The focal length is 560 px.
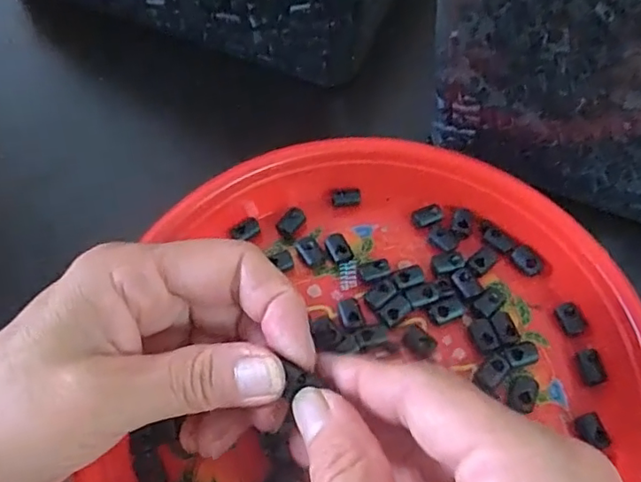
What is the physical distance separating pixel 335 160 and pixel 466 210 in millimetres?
73

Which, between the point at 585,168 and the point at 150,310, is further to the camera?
the point at 585,168

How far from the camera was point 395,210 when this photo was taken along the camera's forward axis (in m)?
0.298

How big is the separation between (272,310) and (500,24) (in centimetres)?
22.0

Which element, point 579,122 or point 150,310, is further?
point 579,122

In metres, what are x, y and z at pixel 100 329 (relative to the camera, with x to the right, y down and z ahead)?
(-0.066, 0.027, 0.170)

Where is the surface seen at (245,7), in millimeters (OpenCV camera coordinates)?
(-41, -127, 308)

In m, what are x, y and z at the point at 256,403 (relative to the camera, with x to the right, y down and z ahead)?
(-0.019, 0.049, 0.171)

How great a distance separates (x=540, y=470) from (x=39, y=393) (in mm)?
131

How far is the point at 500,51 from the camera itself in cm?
29.3

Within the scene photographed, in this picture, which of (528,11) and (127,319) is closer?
(127,319)

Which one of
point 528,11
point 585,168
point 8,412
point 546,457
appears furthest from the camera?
point 528,11

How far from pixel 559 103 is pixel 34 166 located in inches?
16.74

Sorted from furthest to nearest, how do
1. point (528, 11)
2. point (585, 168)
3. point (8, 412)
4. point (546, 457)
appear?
1. point (528, 11)
2. point (585, 168)
3. point (8, 412)
4. point (546, 457)

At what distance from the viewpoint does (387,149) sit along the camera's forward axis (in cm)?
29.2

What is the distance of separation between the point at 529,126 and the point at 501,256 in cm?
6.4

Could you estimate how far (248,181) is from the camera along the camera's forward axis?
0.930ft

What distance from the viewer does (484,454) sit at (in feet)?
0.413

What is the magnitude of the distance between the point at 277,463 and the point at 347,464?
96mm

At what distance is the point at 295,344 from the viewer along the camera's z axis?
175 millimetres

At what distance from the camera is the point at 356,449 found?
0.145 m

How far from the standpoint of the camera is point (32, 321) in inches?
6.60

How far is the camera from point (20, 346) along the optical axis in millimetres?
164
